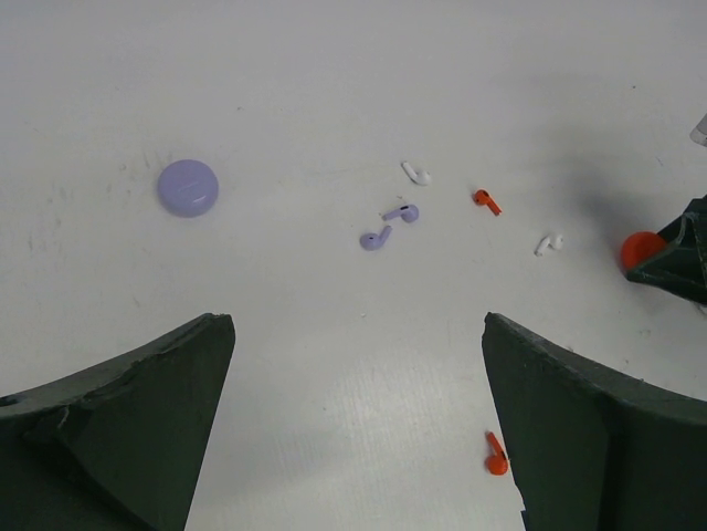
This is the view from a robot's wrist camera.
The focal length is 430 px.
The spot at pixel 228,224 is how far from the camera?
37.5 cm
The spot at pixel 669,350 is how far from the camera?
41.9 cm
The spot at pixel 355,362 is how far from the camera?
36.0 cm
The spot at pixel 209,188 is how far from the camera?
36.5 cm
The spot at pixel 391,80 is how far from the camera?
45.4 cm
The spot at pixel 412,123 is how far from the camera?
44.3 cm
